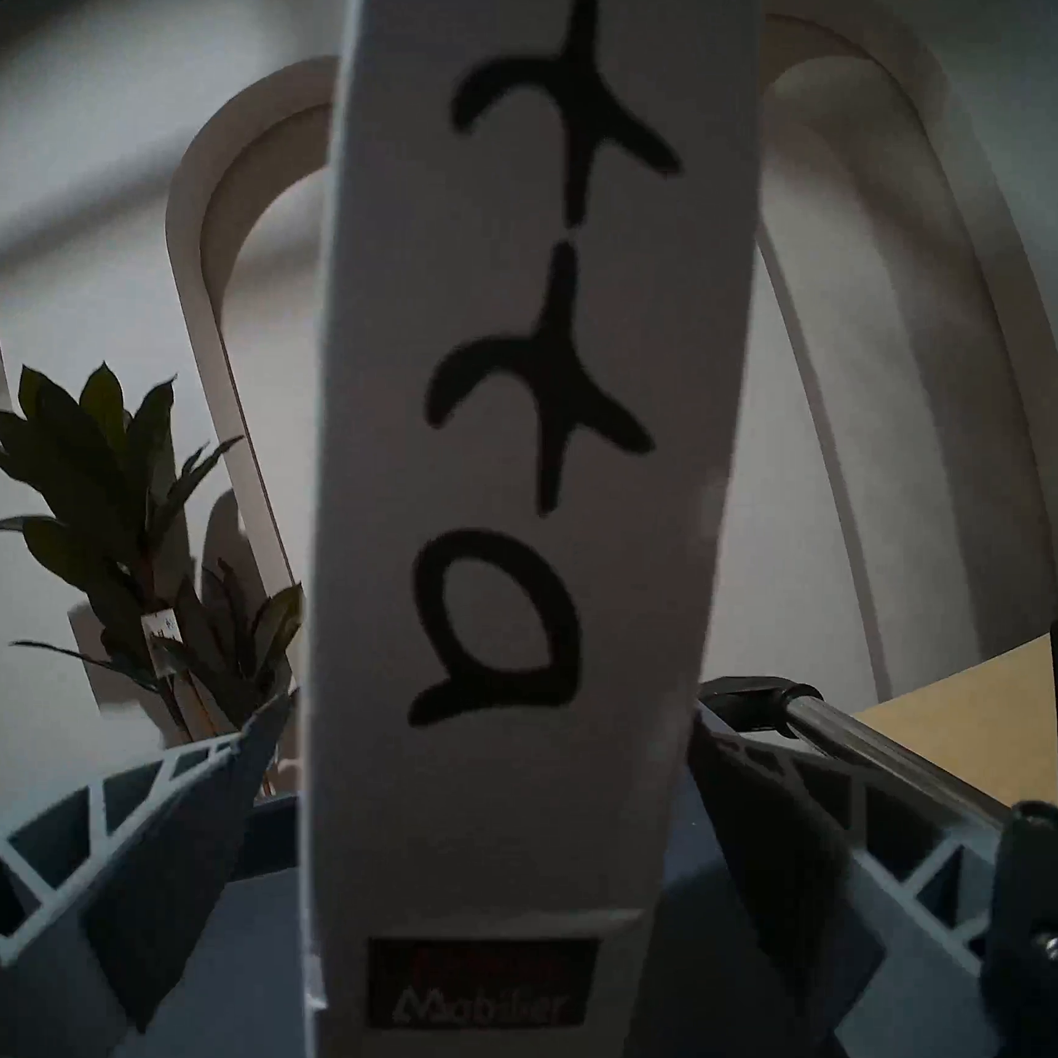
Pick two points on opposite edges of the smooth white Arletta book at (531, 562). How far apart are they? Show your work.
Actual size ≈ 3.9 cm
Edges: (310, 552), (714, 572)
Size in pixels = √((714 - 310)² + (572 - 552)²) = 404 px
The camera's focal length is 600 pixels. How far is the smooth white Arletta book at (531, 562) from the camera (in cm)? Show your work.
Depth = focal length × actual size / size in pixels = 600 × 3.9 / 404 = 5.8 cm
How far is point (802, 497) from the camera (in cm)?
130.1
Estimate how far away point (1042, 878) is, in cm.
5.1
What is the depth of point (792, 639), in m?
1.327
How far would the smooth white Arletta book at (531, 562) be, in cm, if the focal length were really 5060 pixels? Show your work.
Depth = focal length × actual size / size in pixels = 5060 × 3.9 / 404 = 48.8 cm
